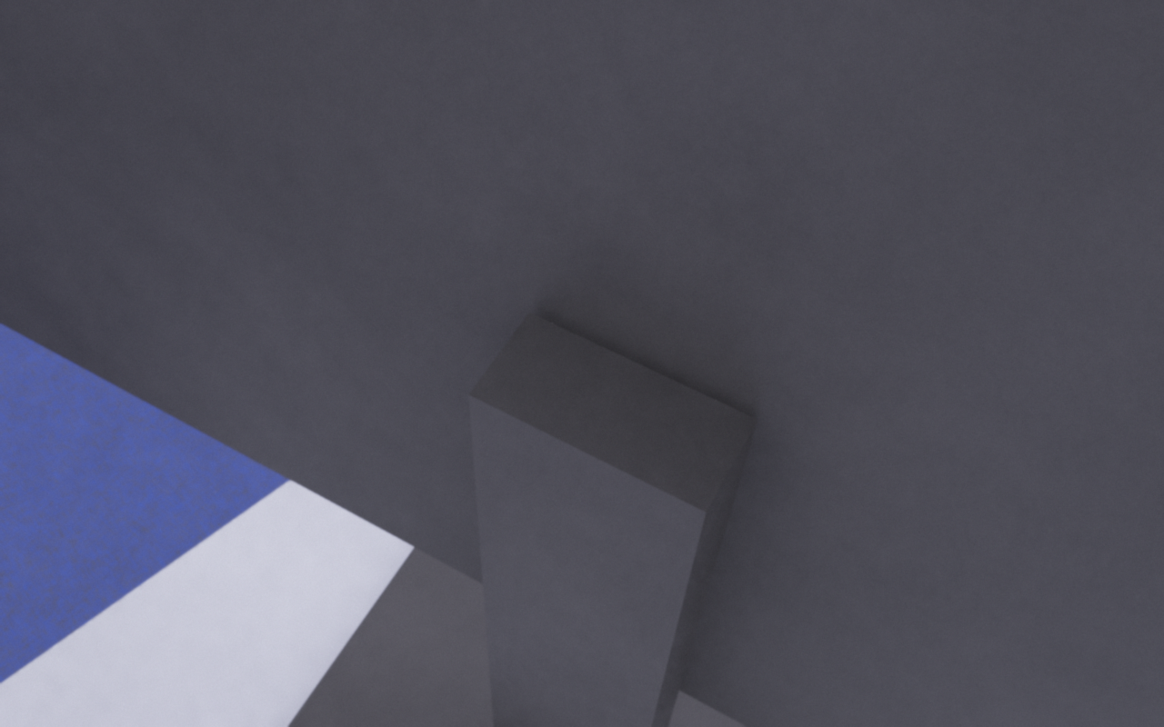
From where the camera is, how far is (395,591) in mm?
516

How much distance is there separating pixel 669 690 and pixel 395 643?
0.19 meters

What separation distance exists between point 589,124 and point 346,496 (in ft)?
0.76

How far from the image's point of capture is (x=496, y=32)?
20.8 centimetres

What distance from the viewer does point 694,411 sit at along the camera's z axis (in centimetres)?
25.2

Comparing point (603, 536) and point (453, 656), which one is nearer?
point (603, 536)

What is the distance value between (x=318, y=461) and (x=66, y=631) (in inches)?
42.06

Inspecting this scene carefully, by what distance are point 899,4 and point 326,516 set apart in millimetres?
429

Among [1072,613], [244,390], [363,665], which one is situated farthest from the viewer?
[363,665]

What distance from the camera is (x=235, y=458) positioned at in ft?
4.76

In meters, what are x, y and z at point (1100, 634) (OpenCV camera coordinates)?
(0.107, 0.056, 0.249)

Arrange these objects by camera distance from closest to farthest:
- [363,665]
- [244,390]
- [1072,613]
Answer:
[1072,613]
[244,390]
[363,665]

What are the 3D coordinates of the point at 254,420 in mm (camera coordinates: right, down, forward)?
(-109, 19, 402)

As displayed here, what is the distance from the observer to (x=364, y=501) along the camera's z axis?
15.96 inches

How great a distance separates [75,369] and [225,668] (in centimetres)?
112.8

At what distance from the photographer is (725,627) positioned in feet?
1.10

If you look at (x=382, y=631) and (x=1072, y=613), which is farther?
(x=382, y=631)

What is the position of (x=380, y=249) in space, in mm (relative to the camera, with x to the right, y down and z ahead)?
(-47, -26, 280)

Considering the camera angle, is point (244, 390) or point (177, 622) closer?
point (244, 390)

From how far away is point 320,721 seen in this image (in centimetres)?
48.3

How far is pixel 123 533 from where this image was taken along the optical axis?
1.39 m

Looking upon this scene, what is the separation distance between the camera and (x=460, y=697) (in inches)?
19.33

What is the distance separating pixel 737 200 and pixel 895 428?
58 mm
